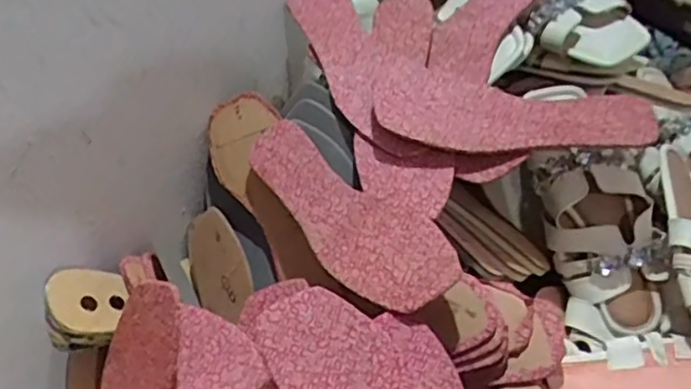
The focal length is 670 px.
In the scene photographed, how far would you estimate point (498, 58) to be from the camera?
0.639 meters

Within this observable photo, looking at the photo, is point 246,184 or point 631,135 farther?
point 246,184

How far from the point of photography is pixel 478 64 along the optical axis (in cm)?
63.6

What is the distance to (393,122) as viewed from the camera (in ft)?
1.899

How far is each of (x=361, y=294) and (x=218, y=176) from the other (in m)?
0.223

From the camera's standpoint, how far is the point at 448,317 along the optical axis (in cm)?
51.8

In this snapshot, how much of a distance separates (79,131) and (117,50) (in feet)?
0.248

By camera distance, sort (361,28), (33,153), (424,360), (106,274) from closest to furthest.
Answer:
(424,360)
(33,153)
(106,274)
(361,28)

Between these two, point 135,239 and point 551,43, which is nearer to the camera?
point 135,239

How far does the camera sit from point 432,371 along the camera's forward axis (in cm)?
48.7

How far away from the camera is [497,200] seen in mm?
637

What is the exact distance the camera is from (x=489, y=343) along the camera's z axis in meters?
0.519

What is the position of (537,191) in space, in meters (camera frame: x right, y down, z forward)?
(0.180, -0.003, 0.627)

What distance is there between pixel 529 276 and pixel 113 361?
0.374 m

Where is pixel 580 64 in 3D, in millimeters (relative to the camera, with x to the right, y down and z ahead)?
(230, -127, 651)

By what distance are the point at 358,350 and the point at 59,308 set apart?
25.2cm

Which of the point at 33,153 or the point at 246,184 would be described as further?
the point at 246,184

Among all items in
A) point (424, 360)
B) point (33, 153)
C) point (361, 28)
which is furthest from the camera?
point (361, 28)

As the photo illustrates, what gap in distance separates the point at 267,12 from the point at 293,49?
0.051m

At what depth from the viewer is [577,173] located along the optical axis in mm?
599

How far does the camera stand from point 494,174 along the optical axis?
1.887 feet

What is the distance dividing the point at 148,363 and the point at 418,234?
239 mm

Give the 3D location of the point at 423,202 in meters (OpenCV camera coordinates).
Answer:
(0.065, 0.007, 0.562)
